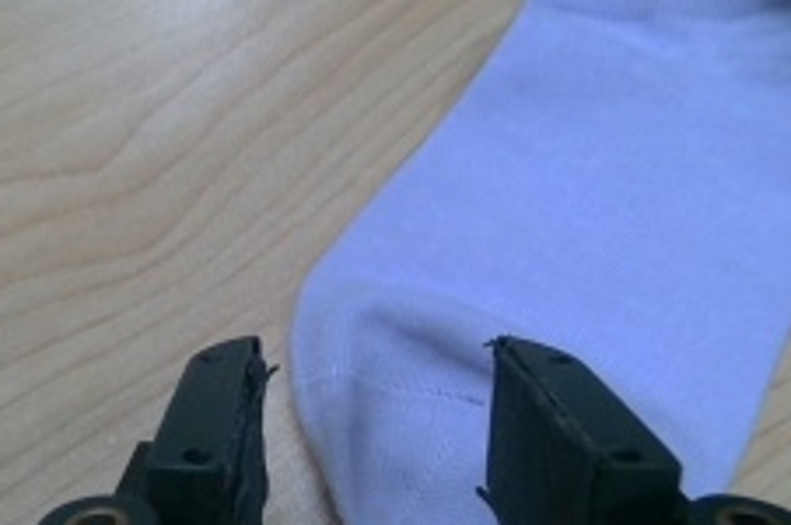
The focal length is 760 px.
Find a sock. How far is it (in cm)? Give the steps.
Pixel: (614, 208)
Edges: (429, 142), (779, 347)
Apparent size = √((779 − 429)² + (347 − 142)²) = 406 px
Real size ≈ 8.0 cm
Depth = focal length × real size ÷ apparent size = 760 × 8.0 ÷ 406 = 15.0 cm
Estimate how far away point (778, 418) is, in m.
0.138
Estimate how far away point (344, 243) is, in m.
0.153
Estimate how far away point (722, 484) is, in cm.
12.8
